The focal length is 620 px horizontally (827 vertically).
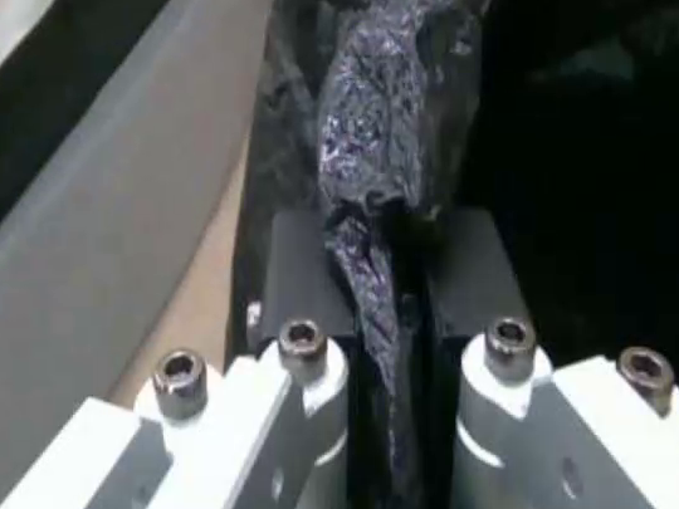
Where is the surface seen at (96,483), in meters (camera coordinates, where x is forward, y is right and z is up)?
(0.076, -0.030, -0.021)

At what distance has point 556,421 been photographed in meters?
0.083

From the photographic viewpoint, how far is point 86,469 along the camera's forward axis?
0.078 meters

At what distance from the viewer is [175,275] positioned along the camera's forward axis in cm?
70.5

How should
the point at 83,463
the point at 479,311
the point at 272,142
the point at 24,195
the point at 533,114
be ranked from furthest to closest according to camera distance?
the point at 24,195 > the point at 533,114 > the point at 272,142 > the point at 479,311 > the point at 83,463

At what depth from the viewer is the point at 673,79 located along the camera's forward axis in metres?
0.186

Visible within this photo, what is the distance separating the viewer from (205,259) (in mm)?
726

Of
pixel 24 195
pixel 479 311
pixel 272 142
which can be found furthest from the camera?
pixel 24 195

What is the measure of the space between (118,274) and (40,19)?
7.96 inches

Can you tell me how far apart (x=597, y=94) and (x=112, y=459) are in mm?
160

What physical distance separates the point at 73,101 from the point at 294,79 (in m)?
0.522

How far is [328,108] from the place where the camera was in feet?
0.359

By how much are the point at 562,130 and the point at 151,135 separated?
0.558 metres

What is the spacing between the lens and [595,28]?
173 millimetres

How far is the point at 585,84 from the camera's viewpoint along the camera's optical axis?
0.599 feet

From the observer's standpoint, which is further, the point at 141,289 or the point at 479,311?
the point at 141,289

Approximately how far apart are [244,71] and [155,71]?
8.30 inches

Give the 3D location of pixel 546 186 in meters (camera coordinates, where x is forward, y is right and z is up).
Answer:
(0.199, 0.066, 0.017)

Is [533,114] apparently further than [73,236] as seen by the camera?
No

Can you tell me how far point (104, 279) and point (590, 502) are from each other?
1.946ft

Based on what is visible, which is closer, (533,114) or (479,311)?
(479,311)

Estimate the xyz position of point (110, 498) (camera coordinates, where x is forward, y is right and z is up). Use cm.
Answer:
(7.8, -2.9, -2.3)

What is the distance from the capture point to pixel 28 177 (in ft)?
1.764
